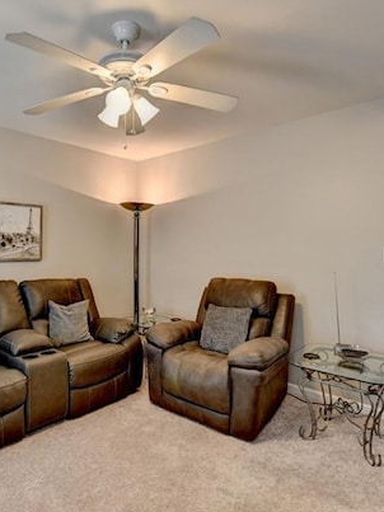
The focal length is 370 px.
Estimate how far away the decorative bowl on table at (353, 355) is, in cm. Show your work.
Edge pixels: (333, 347), (368, 354)
Physical size ≈ 24.8 cm
Size in pixels = √((368 - 333)² + (354 - 347)²) = 36 px
Distance from the camera = focal length × physical size / size in pixels = 370 × 24.8 / 36 = 254.9 cm
